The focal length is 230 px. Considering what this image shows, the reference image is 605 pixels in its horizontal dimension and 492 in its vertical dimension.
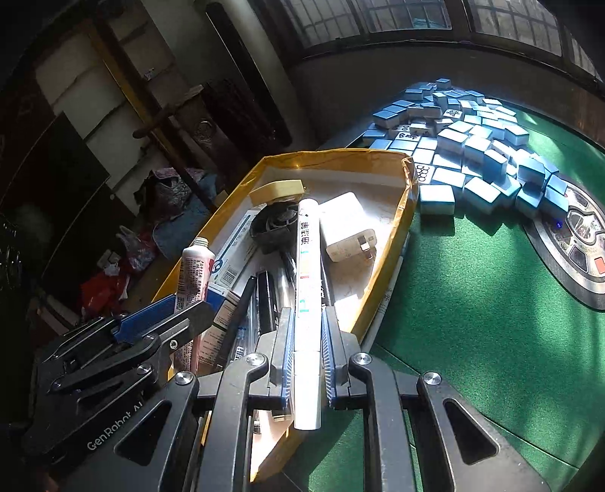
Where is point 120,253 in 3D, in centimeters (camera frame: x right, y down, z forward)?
(-140.6, -2.5, 136.8)

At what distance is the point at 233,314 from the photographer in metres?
0.213

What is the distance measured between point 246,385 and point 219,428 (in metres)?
0.020

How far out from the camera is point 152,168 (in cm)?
138.0

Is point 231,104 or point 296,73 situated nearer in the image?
point 231,104

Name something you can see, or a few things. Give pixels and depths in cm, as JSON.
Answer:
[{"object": "green table", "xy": [473, 303], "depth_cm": 16.3}, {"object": "white paint marker", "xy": [308, 288], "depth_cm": 12.8}, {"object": "white charger", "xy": [346, 227], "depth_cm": 20.3}]

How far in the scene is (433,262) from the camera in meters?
0.202

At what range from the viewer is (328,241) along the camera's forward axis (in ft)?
0.665

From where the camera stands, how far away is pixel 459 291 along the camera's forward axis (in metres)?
0.175

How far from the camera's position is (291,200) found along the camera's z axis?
0.267 metres

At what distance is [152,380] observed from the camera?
0.063 m

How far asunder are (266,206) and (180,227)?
4.219ft

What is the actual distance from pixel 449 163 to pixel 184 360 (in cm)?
35.1

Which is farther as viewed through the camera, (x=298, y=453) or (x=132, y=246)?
(x=132, y=246)

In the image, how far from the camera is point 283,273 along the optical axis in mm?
233

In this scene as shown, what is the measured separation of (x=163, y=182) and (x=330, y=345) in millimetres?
1460

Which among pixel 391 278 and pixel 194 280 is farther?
pixel 391 278

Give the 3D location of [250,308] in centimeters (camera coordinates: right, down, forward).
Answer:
(-5.3, 5.1, 22.0)
